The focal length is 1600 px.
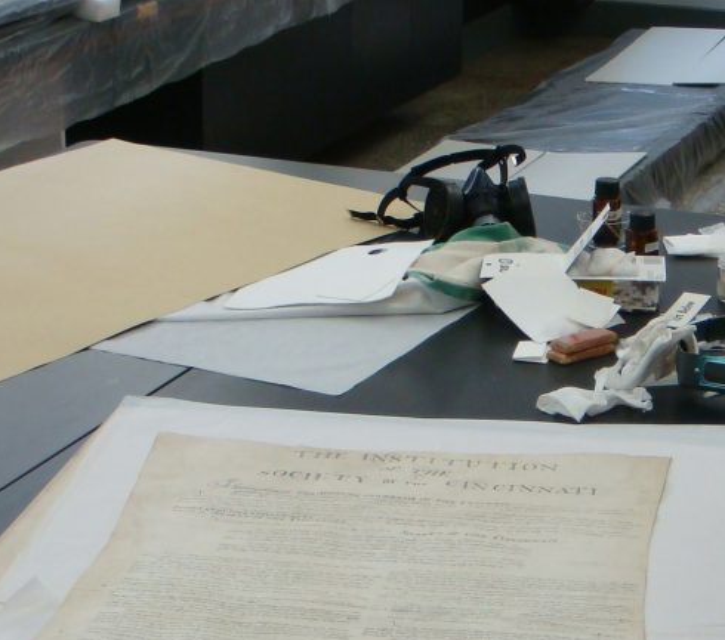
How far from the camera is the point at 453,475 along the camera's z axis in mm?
1307

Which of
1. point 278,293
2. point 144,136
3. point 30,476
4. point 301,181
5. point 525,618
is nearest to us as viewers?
point 525,618

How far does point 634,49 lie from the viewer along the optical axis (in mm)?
5500

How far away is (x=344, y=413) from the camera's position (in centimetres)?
152

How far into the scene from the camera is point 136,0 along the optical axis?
3473 millimetres

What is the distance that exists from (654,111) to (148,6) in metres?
1.82

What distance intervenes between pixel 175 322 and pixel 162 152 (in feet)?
2.02

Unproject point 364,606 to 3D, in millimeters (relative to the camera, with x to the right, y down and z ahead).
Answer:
(2, 202, 1127)

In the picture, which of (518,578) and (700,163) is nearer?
(518,578)

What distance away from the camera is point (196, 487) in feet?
4.34

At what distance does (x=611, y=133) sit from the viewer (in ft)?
14.7

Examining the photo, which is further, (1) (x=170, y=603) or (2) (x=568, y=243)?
(2) (x=568, y=243)

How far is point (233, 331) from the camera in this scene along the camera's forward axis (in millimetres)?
1741

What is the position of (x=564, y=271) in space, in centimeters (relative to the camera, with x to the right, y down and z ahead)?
(23, -6, 179)

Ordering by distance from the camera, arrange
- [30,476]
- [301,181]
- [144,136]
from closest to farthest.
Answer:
[30,476] → [301,181] → [144,136]

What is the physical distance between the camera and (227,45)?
3800 millimetres

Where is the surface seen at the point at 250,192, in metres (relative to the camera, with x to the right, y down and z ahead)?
(-0.15, -0.17, 2.17)

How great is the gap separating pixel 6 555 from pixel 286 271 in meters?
0.71

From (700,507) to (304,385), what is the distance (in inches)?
19.0

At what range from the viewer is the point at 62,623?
3.76 ft

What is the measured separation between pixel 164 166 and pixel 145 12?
1297 millimetres

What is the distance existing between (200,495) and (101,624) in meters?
0.19

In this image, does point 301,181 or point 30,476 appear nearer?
point 30,476
